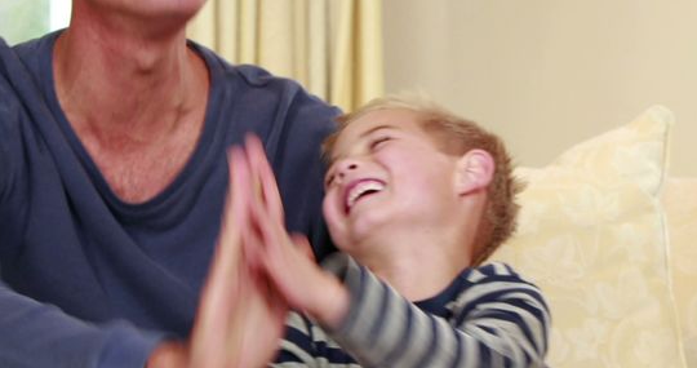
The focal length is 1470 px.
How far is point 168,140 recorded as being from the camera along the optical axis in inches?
64.7

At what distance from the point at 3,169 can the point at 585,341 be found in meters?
0.80

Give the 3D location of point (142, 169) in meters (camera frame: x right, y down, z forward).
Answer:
(-0.23, -0.02, 1.62)

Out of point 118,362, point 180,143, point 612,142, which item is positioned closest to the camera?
point 118,362

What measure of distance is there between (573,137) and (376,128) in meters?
2.35

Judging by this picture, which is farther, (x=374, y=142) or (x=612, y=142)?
(x=612, y=142)

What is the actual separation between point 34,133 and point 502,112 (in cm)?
267

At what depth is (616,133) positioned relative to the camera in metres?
2.03

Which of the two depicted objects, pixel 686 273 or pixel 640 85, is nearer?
pixel 686 273

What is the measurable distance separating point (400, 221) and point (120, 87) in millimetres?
350

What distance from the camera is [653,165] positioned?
2.00 m

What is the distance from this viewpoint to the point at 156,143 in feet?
5.38

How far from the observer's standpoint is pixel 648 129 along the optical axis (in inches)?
79.4

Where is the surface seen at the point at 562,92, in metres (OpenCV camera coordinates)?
(0.57, -0.24, 3.91)

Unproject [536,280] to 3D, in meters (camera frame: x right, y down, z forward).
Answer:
(0.24, 0.13, 1.92)

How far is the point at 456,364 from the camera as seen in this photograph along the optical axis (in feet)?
4.25

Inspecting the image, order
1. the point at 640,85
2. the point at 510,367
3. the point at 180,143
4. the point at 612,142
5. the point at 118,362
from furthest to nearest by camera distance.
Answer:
1. the point at 640,85
2. the point at 612,142
3. the point at 180,143
4. the point at 510,367
5. the point at 118,362

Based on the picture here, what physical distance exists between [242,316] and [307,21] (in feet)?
10.5

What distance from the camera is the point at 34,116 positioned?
156 cm

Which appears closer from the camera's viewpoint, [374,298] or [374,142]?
[374,298]

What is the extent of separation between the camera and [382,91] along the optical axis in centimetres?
434

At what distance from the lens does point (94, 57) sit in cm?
164

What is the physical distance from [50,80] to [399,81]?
9.36ft
